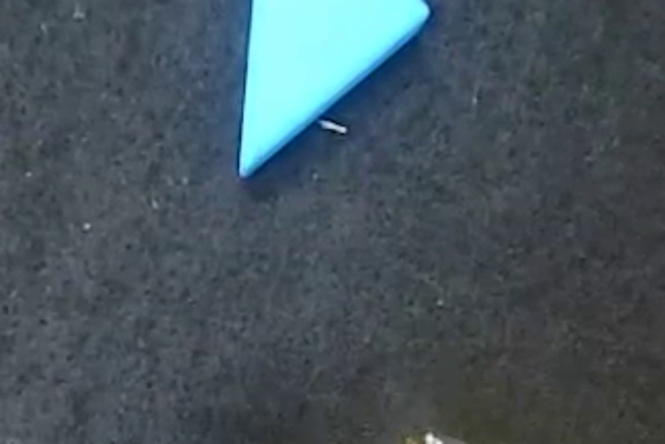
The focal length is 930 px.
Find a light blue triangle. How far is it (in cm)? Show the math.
Location: (316, 15)
Edges: (250, 19), (417, 33)
Span in pixels = sqrt((417 - 250)^2 + (33 - 19)^2) = 168 px
True span ≈ 2.4 cm
Depth = focal length * true span / span in pixels = 930 * 2.4 / 168 = 13.3 cm
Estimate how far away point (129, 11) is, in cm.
14.1
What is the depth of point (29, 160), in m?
0.142
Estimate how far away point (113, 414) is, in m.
0.141
